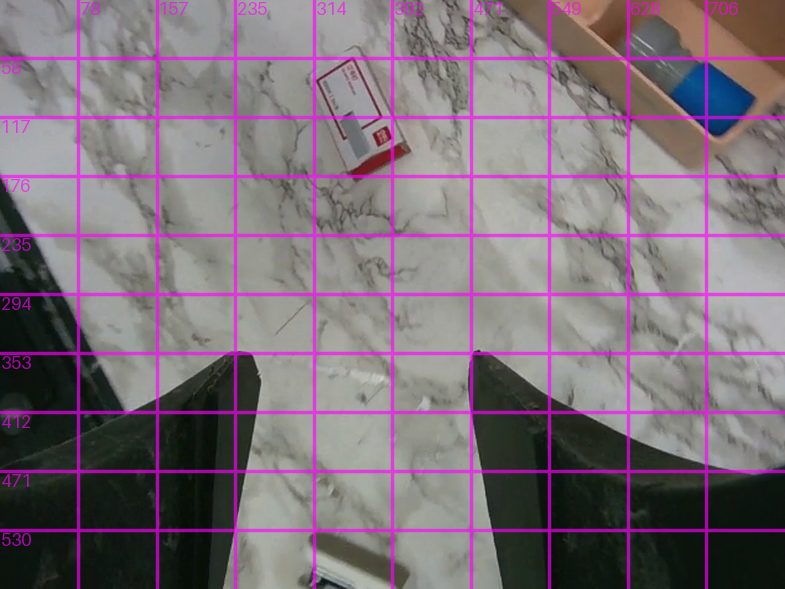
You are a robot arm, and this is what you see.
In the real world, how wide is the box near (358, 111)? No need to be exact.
~4 centimetres

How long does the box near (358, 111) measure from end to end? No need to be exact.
~7 centimetres

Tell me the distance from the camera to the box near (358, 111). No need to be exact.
~31 centimetres

